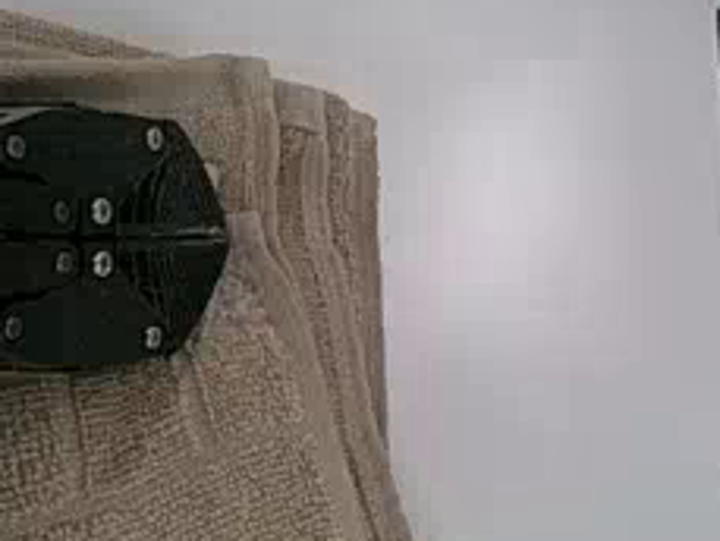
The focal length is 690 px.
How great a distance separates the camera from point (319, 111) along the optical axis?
23.3 centimetres

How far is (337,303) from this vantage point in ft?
0.735

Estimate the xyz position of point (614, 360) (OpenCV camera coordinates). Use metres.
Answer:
(0.117, 0.042, 0.305)

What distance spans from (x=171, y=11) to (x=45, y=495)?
0.153 meters

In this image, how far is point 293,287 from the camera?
21.8cm

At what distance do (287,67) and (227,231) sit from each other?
0.078m

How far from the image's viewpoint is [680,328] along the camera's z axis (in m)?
0.338

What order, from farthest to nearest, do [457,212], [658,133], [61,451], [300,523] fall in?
[658,133], [457,212], [300,523], [61,451]

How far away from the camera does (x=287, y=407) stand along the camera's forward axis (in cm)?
20.8

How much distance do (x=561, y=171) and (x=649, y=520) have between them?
16.3 centimetres

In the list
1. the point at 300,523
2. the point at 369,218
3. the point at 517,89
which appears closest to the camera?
the point at 300,523

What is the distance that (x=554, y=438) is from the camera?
0.275m

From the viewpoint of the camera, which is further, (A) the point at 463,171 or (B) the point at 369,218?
(A) the point at 463,171

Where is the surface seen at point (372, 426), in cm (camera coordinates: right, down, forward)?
(0.5, 5.0, 22.3)

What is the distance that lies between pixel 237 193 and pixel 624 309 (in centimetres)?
20.0

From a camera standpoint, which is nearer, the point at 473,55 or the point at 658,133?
the point at 473,55

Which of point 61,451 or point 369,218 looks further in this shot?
point 369,218

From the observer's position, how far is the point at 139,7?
0.752 feet

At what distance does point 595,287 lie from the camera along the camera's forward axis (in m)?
0.311

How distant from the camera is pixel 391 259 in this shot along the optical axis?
0.255 m

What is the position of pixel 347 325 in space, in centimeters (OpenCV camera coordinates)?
(-0.3, 1.8, 22.5)

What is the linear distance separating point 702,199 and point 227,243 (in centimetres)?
30.2

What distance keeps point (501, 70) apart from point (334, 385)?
180mm
